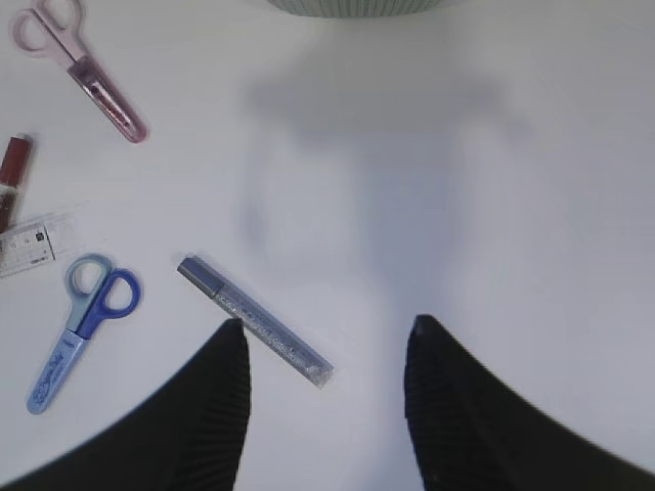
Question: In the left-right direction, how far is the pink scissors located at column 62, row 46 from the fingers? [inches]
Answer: Maybe 7 inches to the left.

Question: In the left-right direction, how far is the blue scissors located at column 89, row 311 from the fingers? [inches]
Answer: Maybe 6 inches to the left.

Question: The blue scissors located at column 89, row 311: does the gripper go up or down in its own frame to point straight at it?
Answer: It's down.

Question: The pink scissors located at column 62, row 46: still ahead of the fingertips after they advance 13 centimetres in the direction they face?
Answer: Yep.

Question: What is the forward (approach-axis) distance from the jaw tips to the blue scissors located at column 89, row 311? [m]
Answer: Estimated 0.21 metres.

